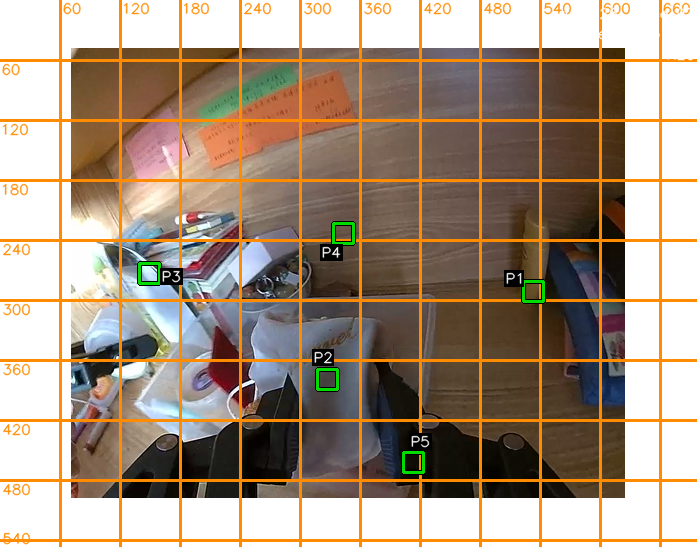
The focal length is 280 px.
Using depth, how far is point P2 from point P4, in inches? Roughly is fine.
about 10 inches
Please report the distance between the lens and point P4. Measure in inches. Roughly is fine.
about 13 inches
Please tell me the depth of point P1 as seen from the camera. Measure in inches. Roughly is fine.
about 10 inches
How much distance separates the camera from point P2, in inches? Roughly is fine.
about 4 inches
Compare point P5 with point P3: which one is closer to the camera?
point P5
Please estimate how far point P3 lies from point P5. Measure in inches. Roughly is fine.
about 14 inches
